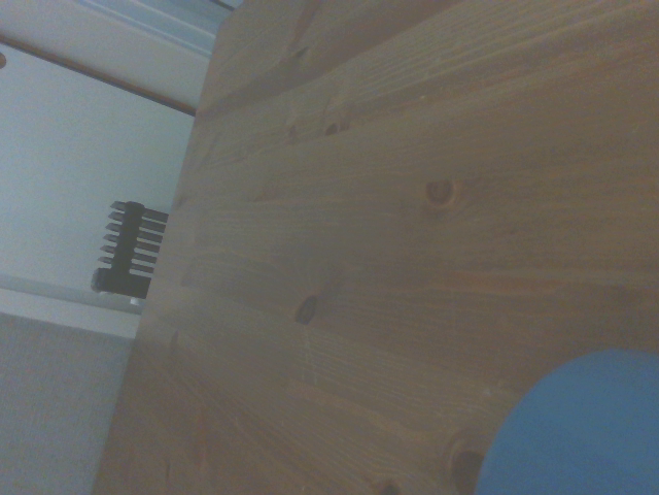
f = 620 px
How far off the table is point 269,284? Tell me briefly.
Point 269,284 is 0 centimetres above the table.
